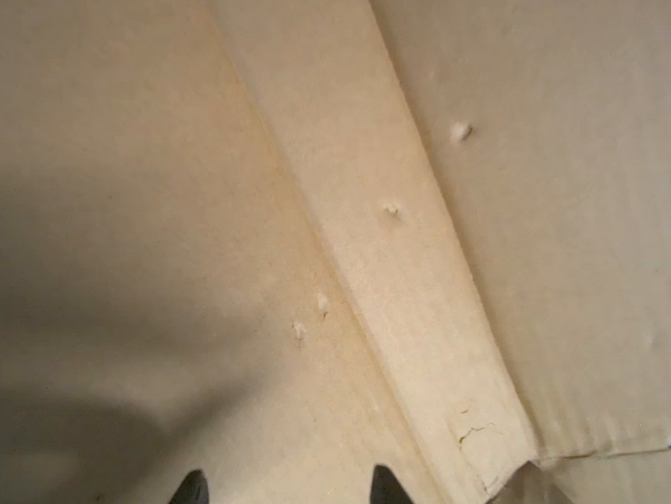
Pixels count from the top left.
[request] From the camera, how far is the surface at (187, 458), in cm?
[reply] 10.8
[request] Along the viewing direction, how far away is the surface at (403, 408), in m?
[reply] 0.164
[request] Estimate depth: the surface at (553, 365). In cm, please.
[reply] 18.1
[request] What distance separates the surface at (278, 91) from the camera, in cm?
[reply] 13.2
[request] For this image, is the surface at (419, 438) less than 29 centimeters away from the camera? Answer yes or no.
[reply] Yes.
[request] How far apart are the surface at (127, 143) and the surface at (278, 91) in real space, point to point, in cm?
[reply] 5.3
